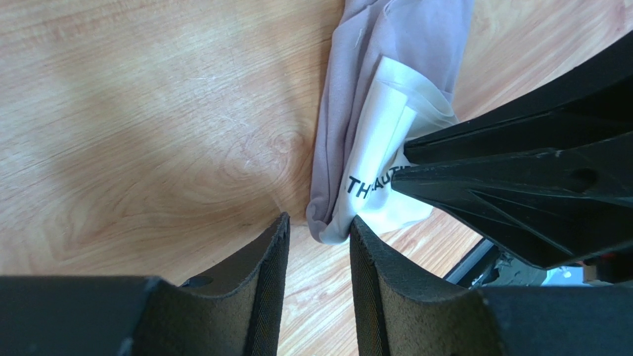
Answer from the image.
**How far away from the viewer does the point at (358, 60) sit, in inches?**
Looks like 5.8 in.

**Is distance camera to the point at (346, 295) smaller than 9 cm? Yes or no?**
No.

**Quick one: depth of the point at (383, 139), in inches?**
5.5 in from the camera.

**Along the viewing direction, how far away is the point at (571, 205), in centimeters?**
Approximately 12.6 cm.

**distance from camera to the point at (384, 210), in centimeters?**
Roughly 15.9 cm from the viewpoint.

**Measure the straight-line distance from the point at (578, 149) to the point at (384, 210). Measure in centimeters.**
My estimate is 8.1 cm.

